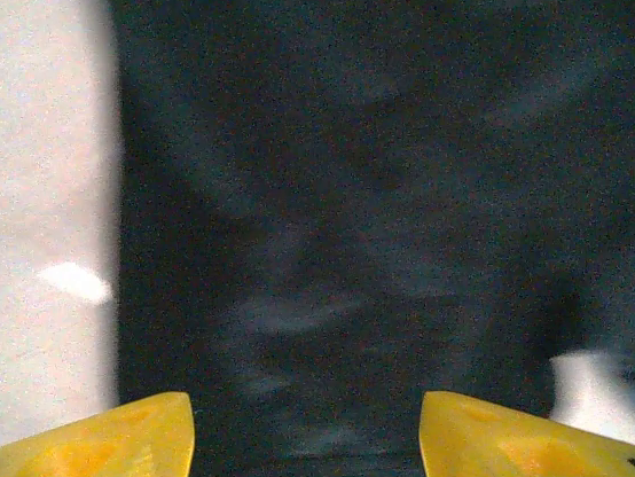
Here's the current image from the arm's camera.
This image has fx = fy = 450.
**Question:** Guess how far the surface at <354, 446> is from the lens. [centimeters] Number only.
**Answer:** 17.4

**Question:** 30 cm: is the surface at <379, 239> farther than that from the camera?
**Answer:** nope

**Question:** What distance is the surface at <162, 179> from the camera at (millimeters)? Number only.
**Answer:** 128

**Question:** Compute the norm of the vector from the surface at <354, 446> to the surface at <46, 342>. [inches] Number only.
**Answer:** 4.6

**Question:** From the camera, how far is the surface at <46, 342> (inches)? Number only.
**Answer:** 5.2

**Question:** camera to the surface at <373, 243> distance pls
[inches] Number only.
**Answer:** 6.0

